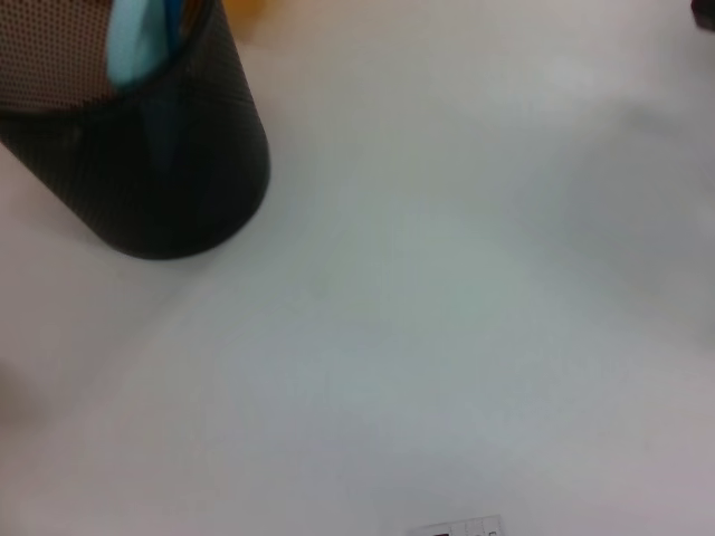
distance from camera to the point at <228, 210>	0.250 meters
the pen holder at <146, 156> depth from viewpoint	0.197 meters
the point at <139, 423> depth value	0.246 meters
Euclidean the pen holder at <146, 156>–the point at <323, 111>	0.107 meters
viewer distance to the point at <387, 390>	0.245 meters
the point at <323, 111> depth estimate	0.286 meters
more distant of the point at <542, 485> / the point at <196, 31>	the point at <542, 485>
